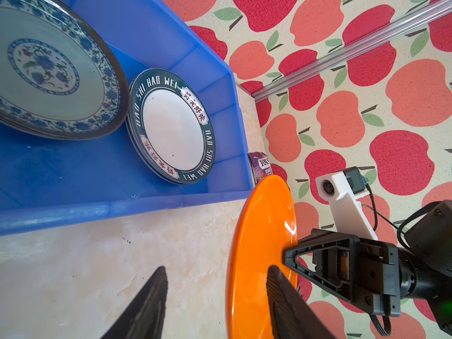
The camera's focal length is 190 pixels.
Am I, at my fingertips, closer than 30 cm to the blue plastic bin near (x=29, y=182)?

yep

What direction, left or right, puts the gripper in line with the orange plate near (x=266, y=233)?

Right.

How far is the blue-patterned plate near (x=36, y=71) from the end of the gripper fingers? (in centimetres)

approx 23.1 cm

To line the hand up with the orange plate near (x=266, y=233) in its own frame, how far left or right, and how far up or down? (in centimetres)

The gripper should go 5.2 cm right and 6.1 cm down.

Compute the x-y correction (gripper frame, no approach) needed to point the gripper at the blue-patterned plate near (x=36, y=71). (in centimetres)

You'd move 16.8 cm left and 8.2 cm up.

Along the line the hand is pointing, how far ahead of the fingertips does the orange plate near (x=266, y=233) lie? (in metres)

Estimated 0.085 m.

